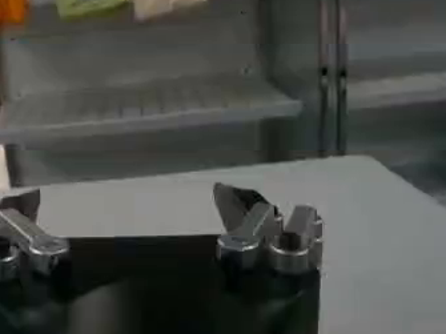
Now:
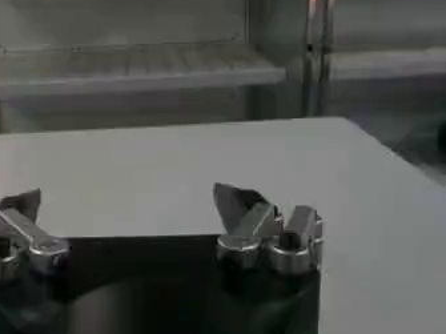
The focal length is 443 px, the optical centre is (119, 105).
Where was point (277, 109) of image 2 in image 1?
[296, 141]
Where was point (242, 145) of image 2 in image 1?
[267, 188]
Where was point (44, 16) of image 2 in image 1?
[58, 59]
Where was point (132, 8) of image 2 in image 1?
[144, 47]
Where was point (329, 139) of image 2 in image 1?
[355, 178]
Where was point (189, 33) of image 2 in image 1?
[202, 69]
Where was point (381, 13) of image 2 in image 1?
[393, 39]
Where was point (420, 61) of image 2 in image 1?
[438, 86]
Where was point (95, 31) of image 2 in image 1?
[108, 71]
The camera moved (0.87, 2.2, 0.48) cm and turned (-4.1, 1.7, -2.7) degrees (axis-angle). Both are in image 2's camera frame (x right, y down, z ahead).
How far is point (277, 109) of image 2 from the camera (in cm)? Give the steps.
Same point in image 1: (296, 141)
Lens distortion: small
With the camera's turn undone = (296, 141) rotated by (4.1, -1.7, 2.7) degrees = (279, 117)
Shift in y = 117 - 109 = 8 px, too small to triangulate
Estimated depth ≈ 130.8 cm
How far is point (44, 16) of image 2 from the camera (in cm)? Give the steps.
Same point in image 1: (58, 59)
Lens distortion: small
With the camera's turn undone = (58, 59) rotated by (4.1, -1.7, 2.7) degrees = (47, 23)
Shift in y = 23 - 16 = 7 px, too small to triangulate
Estimated depth ≈ 150.2 cm
